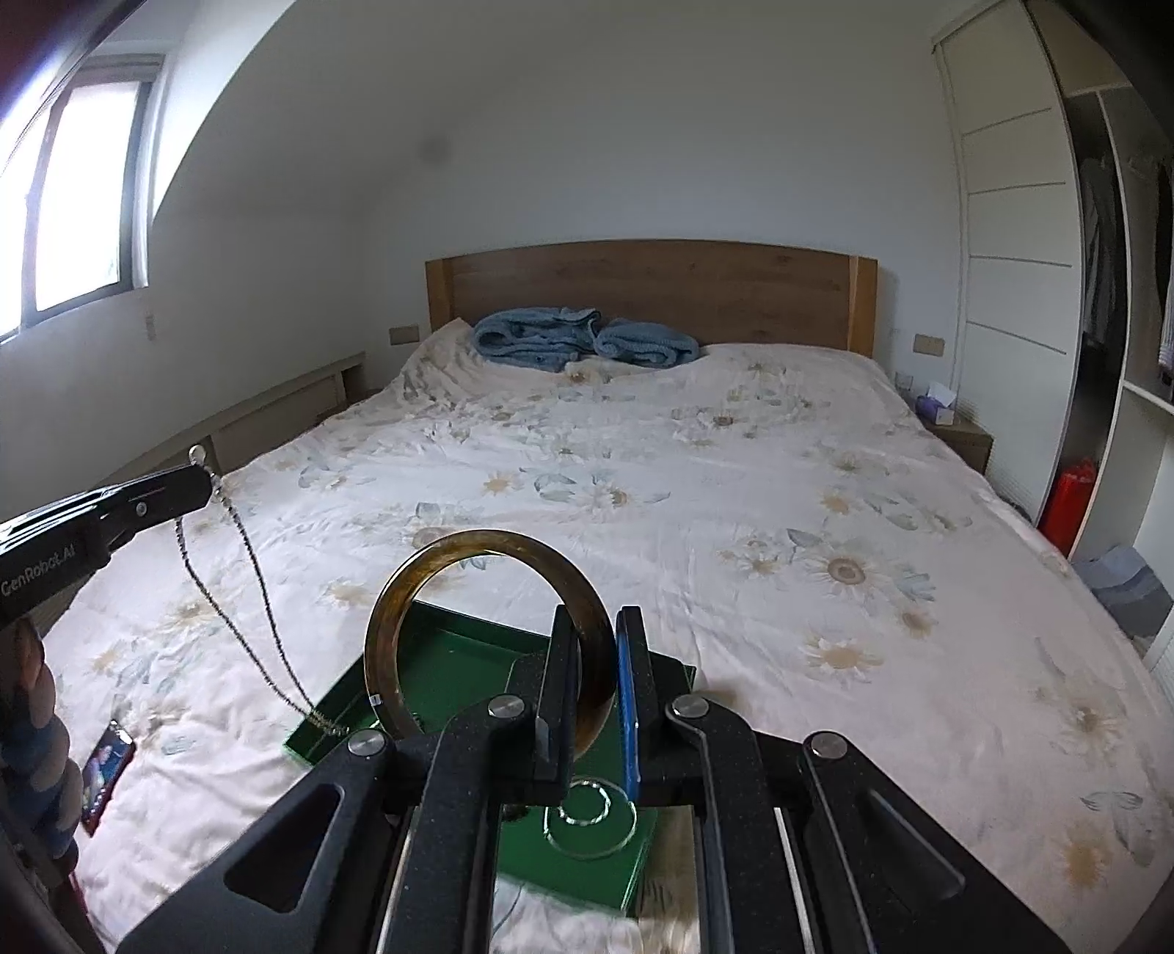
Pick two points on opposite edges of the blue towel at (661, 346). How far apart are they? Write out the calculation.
True span: about 33.8 cm
Endpoints: (595, 335), (698, 353)
Apparent span = sqrt((698 - 595)^2 + (353 - 335)^2) = 105 px
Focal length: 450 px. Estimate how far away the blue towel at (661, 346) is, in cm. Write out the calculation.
Depth = focal length * true span / apparent span = 450 * 33.8 / 105 = 144.9 cm
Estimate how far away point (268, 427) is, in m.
1.429
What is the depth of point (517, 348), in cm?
142.5
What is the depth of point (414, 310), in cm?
183.0
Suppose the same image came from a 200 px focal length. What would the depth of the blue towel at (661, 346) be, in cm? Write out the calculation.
Depth = focal length * true span / apparent span = 200 * 33.8 / 105 = 64.4 cm
